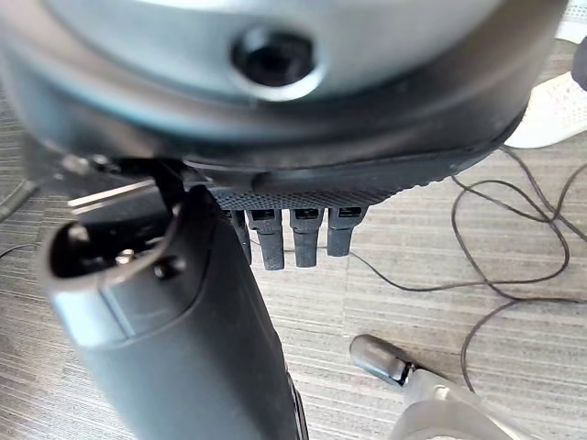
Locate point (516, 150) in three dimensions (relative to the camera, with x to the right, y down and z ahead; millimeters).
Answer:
(476, -169, 589)

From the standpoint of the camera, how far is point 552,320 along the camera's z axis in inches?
20.10

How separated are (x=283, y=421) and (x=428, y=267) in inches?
22.37

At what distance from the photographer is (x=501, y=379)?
510 millimetres

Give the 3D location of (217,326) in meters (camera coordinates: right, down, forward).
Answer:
(-0.017, 0.021, 0.061)

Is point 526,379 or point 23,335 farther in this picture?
point 23,335

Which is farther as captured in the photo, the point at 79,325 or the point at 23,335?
the point at 23,335

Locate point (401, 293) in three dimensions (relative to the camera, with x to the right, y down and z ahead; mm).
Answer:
(225, 133, 578)

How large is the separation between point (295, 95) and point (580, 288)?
2.352 feet

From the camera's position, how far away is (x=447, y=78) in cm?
5.0

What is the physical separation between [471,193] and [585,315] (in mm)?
295

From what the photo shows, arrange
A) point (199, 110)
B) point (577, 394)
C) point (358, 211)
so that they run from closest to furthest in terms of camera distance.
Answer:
point (199, 110)
point (358, 211)
point (577, 394)

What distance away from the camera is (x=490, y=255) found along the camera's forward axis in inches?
21.98

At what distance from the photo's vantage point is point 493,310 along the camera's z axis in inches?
21.14

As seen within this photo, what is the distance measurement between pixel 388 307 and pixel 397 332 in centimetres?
5.0

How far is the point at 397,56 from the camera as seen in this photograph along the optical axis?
4.6cm

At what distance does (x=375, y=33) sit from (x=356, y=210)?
3.11 inches

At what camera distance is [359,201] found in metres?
0.090

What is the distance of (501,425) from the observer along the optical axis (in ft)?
0.737

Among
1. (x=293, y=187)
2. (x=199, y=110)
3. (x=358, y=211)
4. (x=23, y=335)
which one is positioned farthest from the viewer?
(x=23, y=335)

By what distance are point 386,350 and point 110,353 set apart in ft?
1.883

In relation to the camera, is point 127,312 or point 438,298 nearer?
point 127,312

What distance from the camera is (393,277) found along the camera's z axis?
588 mm
